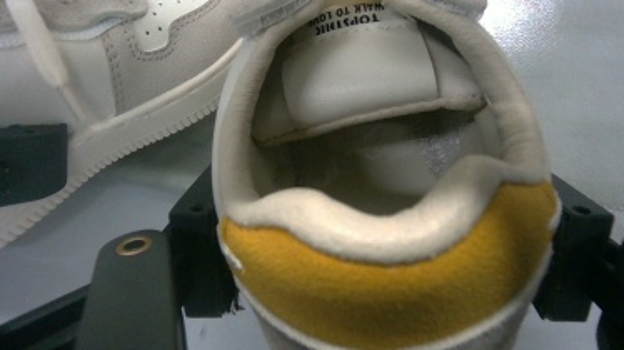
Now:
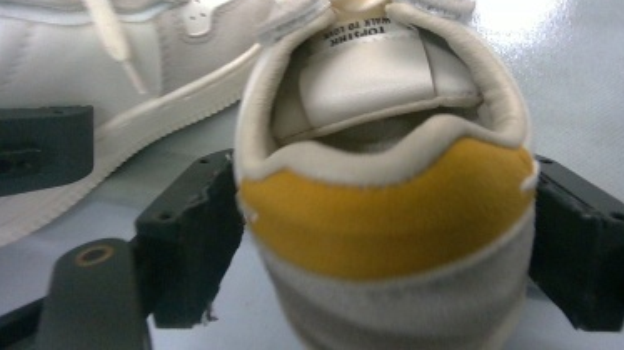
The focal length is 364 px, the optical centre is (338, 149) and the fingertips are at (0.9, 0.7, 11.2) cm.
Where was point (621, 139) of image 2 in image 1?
[596, 132]
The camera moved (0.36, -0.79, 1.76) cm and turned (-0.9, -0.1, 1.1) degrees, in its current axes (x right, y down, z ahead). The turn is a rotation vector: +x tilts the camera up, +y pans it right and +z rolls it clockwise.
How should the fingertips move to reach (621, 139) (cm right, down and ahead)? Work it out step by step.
Same point in image 1: (596, 132)
Lens distortion: small
With the camera's turn undone = (596, 132) rotated by (0.9, 0.1, -1.1) degrees = (597, 121)
Shift in x = 597 - 621 = -24 px
Pixels from centre = 597 - 338 = 259 px
Depth = (focal length * move right - pixels from centre * move ahead) / shift = (364 * 0.36 - 259 * 1.76) / (-24) = (131.04 - 455.84) / (-24) = -324.8 / (-24) = 13.5 cm
Right of the camera = (x - centre x) * depth / focal length = (621 - 338) * 13.5 / 364 = 10.5 cm
Down from the camera = (y - centre y) * depth / focal length = (139 - 149) * 13.5 / 364 = -0.4 cm
Offset = (right, down, depth) - fingertips = (10.5, -0.4, 13.5) - (0.9, 0.7, 11.2) = (9.6, -1.1, 2.3) cm
Between the fingers? no
